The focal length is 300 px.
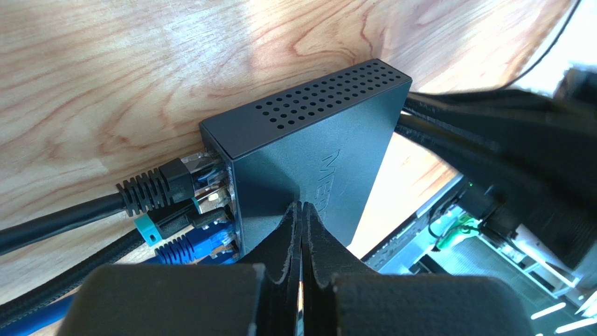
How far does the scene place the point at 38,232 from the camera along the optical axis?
3.65 inches

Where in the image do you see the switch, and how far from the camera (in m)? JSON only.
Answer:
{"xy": [294, 161], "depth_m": 0.125}

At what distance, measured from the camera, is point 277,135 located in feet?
0.365

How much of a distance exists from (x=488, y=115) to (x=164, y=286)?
15.5 cm

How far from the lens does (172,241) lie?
127 millimetres

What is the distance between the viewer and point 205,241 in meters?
0.129

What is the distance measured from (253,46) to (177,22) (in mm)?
28

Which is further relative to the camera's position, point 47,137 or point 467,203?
point 467,203

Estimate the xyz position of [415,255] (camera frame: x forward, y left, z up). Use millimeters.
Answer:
(853, -319, -237)

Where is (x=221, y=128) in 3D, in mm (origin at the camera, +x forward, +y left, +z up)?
(110, 29, 15)

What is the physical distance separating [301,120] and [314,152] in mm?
17

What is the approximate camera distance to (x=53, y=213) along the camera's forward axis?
0.096m

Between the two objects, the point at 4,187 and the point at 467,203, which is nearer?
the point at 4,187

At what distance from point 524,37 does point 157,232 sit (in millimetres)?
365

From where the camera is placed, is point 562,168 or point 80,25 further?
point 562,168

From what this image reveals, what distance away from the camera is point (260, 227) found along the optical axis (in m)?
0.140

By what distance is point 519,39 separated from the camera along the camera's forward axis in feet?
0.959

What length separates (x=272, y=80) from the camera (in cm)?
12.4
